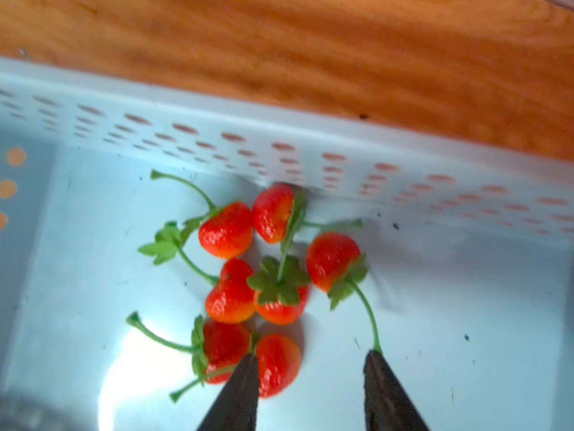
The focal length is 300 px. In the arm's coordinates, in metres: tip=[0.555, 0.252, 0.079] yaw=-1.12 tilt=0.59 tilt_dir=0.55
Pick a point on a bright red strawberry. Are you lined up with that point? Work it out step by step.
Bright red strawberry: at (278, 354)
Going straight down, the gripper lands at: (323, 324)
Offset right in the picture ~ -0.020 m
Offset up in the picture ~ -0.009 m
Picture right, in the arm's axes = (cos(yaw), sin(yaw)) = (cos(-1.12), sin(-1.12)) = (0.436, -0.900)
Picture up, in the arm's axes = (-sin(yaw), cos(yaw)) = (0.900, 0.436)
Move = offset right * picture right + offset up * picture up = -0.020 * (0.436, -0.900) + (-0.009) * (0.900, 0.436) = (-0.017, 0.014) m
Goal = tip + move = (0.555, 0.252) + (-0.017, 0.014) = (0.538, 0.266) m
Distance to move = sqrt((-0.017)**2 + 0.014**2) = 0.022 m
Lined up (within 0.02 m)? 0.022 >= 0.02, so no
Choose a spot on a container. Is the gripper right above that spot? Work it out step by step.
Container: at (557, 283)
Going straight down, the gripper lands at: (323, 324)
Offset right in the picture ~ 0.110 m
Offset up in the picture ~ 0.021 m
Picture right, in the arm's axes = (cos(yaw), sin(yaw)) = (cos(-1.12), sin(-1.12)) = (0.436, -0.900)
Picture up, in the arm's axes = (-sin(yaw), cos(yaw)) = (0.900, 0.436)
Move = offset right * picture right + offset up * picture up = 0.110 * (0.436, -0.900) + 0.021 * (0.900, 0.436) = (0.067, -0.090) m
Goal = tip + move = (0.555, 0.252) + (0.067, -0.090) = (0.622, 0.162) m
Distance to move = sqrt(0.067**2 + (-0.090)**2) = 0.112 m
Lined up (within 0.02 m)? 0.112 >= 0.02, so no
